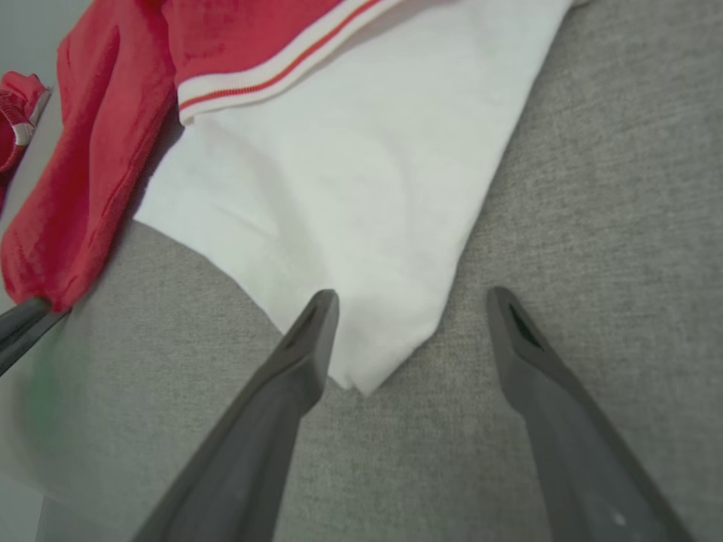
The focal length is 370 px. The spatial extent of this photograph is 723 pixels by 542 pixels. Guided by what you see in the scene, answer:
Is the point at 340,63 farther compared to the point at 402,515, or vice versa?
the point at 340,63

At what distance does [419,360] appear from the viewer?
102mm

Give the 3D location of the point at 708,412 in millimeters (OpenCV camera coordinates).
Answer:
(69, 28, 66)

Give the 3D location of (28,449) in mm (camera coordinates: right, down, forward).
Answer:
(-218, 117, 255)

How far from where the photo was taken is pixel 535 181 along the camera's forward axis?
0.305ft

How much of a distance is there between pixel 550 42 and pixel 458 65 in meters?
0.025

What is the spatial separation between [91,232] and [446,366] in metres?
0.201

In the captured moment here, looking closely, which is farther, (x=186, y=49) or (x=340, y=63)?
(x=186, y=49)

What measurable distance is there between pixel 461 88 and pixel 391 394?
9.0cm

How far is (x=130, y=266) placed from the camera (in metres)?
0.204

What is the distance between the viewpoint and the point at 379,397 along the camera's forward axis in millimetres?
107

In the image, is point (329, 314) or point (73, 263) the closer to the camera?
point (329, 314)

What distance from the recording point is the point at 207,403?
15.1cm

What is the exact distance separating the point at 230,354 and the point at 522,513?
11.0 centimetres

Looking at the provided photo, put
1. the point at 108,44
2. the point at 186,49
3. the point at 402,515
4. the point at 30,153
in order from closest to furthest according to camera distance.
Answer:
the point at 402,515
the point at 186,49
the point at 108,44
the point at 30,153

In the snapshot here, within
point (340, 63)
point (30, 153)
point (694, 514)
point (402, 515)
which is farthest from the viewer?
point (30, 153)

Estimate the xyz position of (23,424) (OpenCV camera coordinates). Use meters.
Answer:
(-0.228, 0.104, 0.264)

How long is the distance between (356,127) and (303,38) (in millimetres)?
46

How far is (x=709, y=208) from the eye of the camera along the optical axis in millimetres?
70

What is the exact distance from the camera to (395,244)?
109 millimetres

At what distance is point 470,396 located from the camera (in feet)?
0.305

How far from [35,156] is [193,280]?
0.350 metres

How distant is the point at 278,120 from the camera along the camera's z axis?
14.3cm
